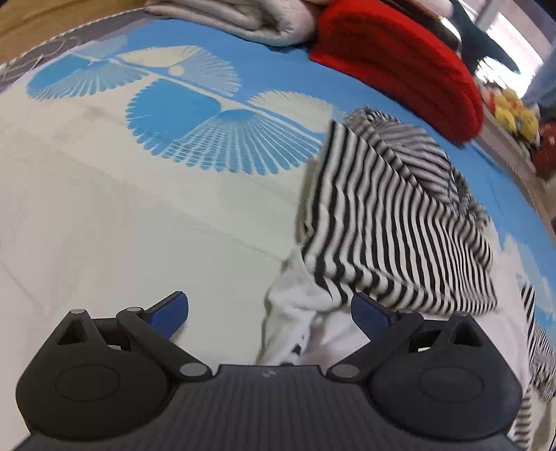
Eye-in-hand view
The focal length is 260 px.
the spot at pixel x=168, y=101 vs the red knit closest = spot at pixel x=168, y=101
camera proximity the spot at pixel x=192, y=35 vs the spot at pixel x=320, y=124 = spot at pixel x=320, y=124
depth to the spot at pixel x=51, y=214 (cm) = 18.2
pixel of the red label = Not in frame.
